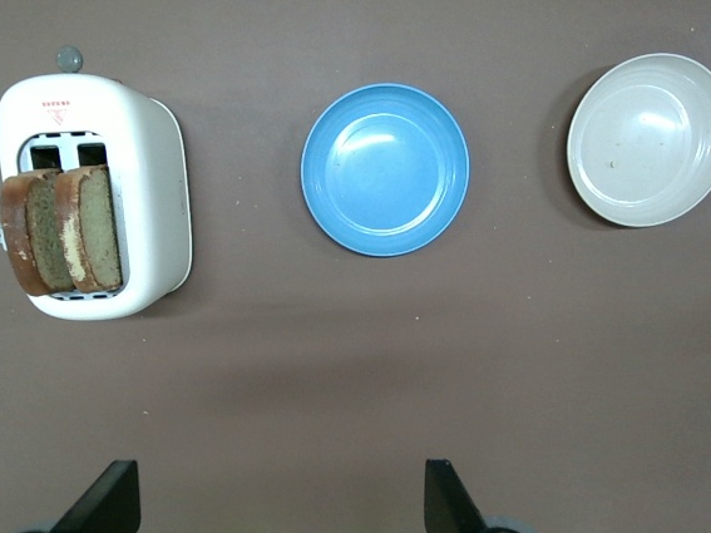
<question>Quick check: is the bread slices more than 100 millimeters away from the fingertips on the gripper, as the crow flies?
Options: No | Yes</question>
<answer>Yes</answer>
<question>Which 3D move takes the toaster at pixel <153, 192> to the bread slices at pixel <62, 228>, stated as camera left/right, up/down and forward/back distances?
Options: left: 44 millimeters, down: 43 millimeters, back: 80 millimeters | right: 44 millimeters, down: 43 millimeters, back: 80 millimeters | left: 44 millimeters, up: 43 millimeters, back: 80 millimeters | right: 44 millimeters, up: 43 millimeters, back: 80 millimeters</question>
<answer>left: 44 millimeters, down: 43 millimeters, back: 80 millimeters</answer>
